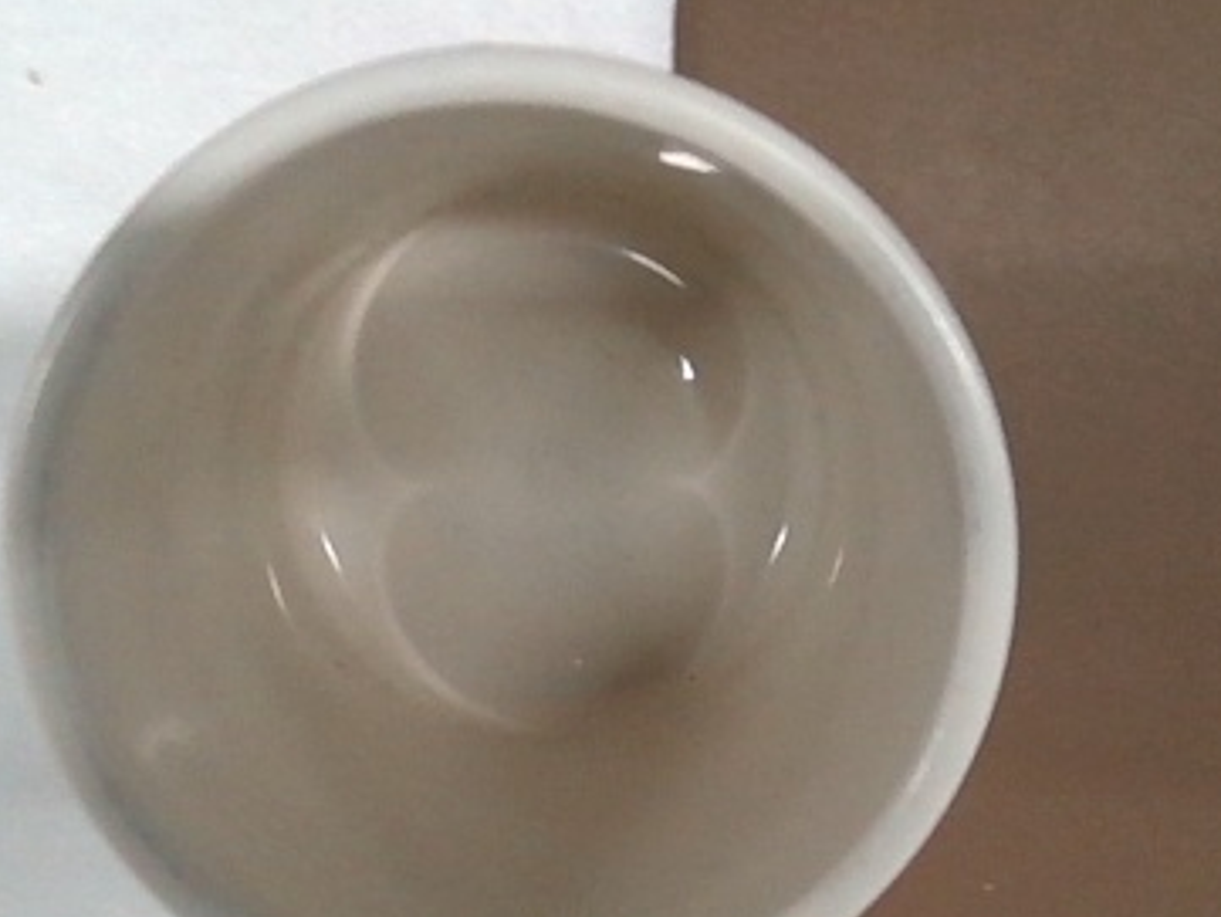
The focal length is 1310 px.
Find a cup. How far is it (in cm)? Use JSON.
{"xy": [512, 485], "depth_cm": 20.3}
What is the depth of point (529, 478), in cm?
20.4
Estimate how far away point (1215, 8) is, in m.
0.305
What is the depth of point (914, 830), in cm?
13.0
